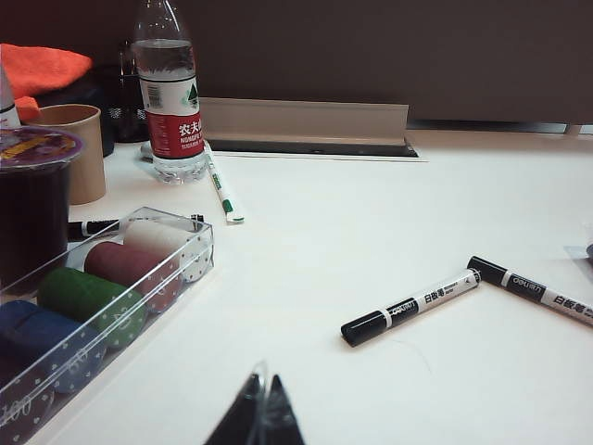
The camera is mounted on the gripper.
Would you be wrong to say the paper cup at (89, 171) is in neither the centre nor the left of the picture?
Yes.
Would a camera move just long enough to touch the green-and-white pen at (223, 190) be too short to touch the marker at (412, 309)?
No.
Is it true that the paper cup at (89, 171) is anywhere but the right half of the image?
Yes.
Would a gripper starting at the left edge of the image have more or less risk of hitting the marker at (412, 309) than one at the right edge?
Less.
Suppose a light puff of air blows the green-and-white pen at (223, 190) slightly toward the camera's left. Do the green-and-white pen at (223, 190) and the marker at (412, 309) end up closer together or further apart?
Further apart.
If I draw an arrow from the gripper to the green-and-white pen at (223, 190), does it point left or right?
Left.
